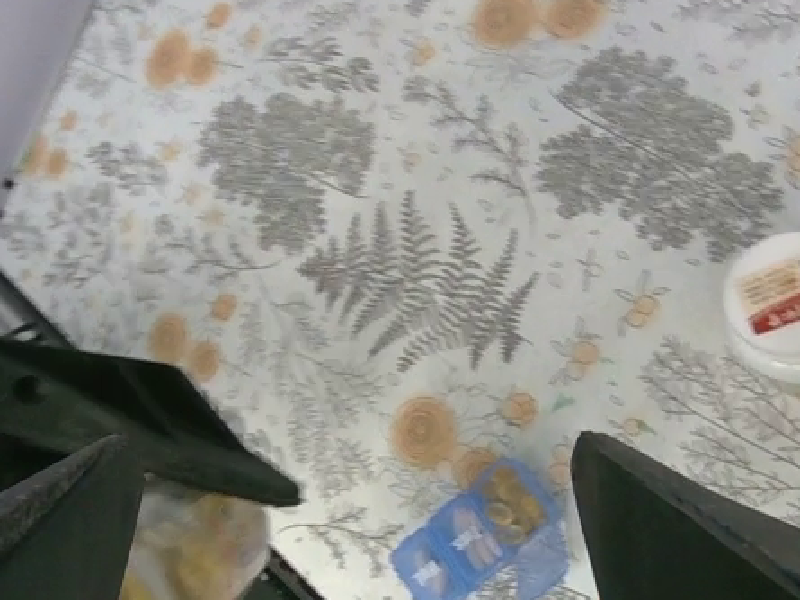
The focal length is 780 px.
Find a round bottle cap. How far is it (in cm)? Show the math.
Pixel: (793, 284)
Edge pixels: (794, 232), (794, 360)
Span in pixels = 360 - 232 = 128 px
Actual span ≈ 4.1 cm
Distance = focal length · actual span / span in pixels = 780 · 4.1 / 128 = 25.0 cm
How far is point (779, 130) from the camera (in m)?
0.35
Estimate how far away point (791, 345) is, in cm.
23.8
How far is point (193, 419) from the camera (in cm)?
25.3
